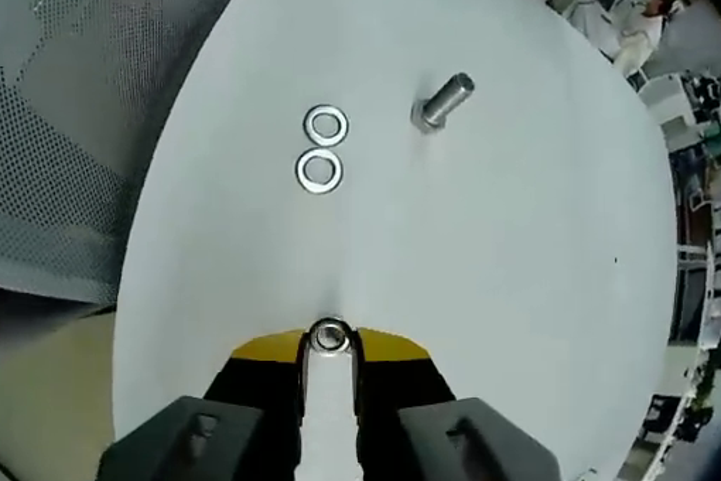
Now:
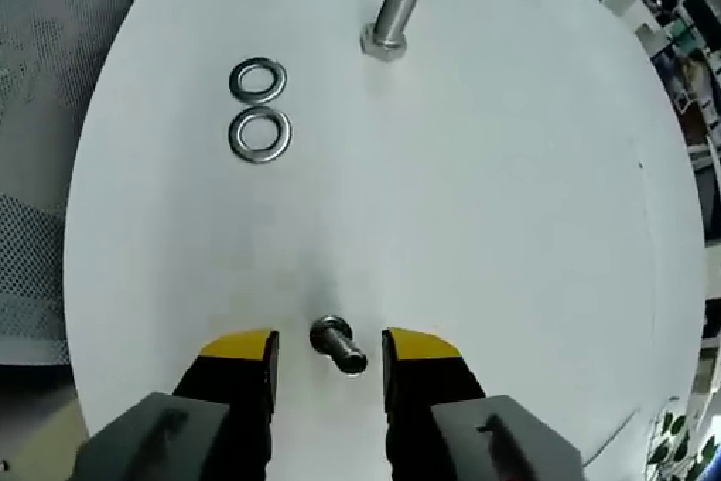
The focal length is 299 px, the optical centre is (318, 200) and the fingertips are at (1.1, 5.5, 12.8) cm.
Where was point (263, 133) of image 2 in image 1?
[321, 170]
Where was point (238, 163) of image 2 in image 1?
[296, 189]
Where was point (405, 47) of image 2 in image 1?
[443, 128]
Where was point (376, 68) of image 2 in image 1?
[418, 139]
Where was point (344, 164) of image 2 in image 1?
[372, 211]
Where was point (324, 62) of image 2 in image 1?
[379, 124]
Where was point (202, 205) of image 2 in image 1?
[263, 214]
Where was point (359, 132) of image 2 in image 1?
[390, 189]
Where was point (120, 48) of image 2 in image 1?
[211, 51]
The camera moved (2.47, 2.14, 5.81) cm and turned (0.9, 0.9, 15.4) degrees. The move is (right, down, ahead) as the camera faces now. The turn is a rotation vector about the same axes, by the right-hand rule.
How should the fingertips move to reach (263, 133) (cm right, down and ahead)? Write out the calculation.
Same point in image 1: (321, 170)
Lens distortion: small
With the camera's turn undone = (321, 170) rotated by (-0.9, -0.9, -15.4) degrees = (309, 176)
Shift in x = 309 − 263 = 46 px
Pixels from centre = 309 − 318 = -9 px
Depth = (focal length × move right − pixels from centre × move ahead) / shift = (299 × 2.47 − (-9) × 5.81) / 46 = (738.53 − (-52.29)) / 46 = 790.82 / 46 = 17.2 cm
Right of the camera ≈ -3.2 cm
Down from the camera ≈ -4.0 cm
Offset = (right, down, depth) − fingertips = (-3.2, -4.0, 17.2) − (1.1, 5.5, 12.8) = (-4.3, -9.5, 4.4) cm
Is that point where the fingertips would close? no
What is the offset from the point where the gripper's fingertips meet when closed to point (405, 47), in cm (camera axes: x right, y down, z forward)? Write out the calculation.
Same point in image 1: (443, 128)
Lens distortion: too large to triangulate
Estimated depth ≈ 18.2 cm
Right of the camera ≈ 6.0 cm
Down from the camera ≈ -10.6 cm
Offset = (right, down, depth) − fingertips = (6.0, -10.6, 18.2) − (1.1, 5.5, 12.8) = (4.9, -16.1, 5.4) cm
Is that point where the fingertips would close? no
